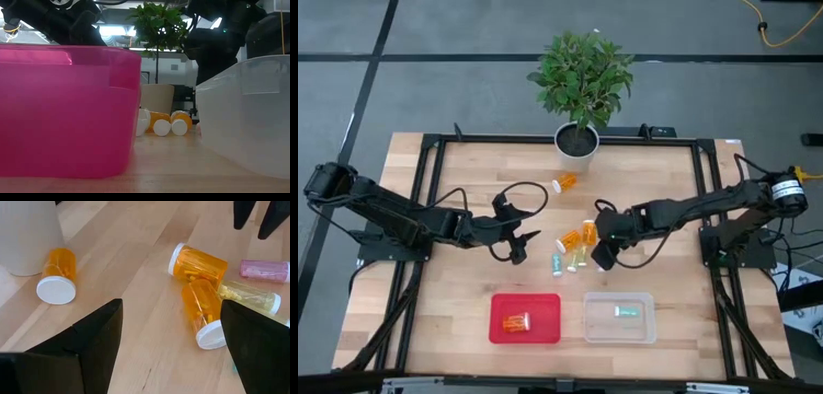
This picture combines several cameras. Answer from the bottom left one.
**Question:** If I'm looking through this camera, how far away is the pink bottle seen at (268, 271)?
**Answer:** 11.6 inches

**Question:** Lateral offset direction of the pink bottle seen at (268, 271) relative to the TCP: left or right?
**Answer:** Right

